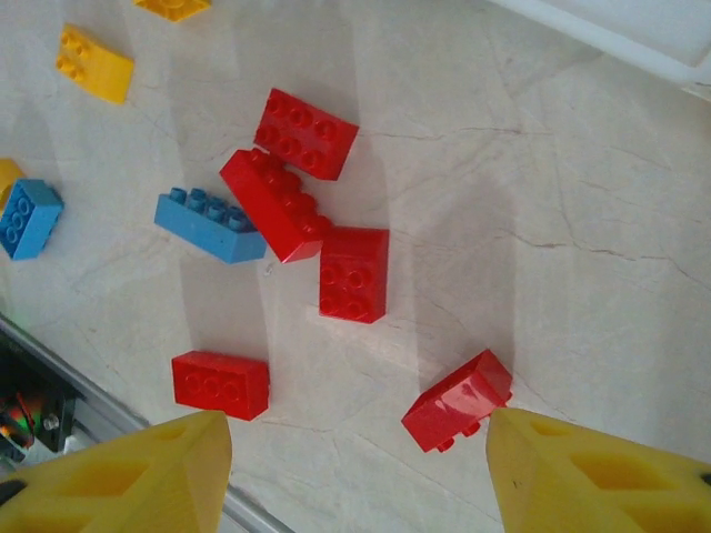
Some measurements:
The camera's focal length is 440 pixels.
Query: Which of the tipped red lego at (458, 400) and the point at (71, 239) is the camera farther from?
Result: The point at (71, 239)
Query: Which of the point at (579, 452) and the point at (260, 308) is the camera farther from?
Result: The point at (260, 308)
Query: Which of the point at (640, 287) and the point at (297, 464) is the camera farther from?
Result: The point at (297, 464)
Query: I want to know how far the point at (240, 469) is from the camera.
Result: About 0.306 m
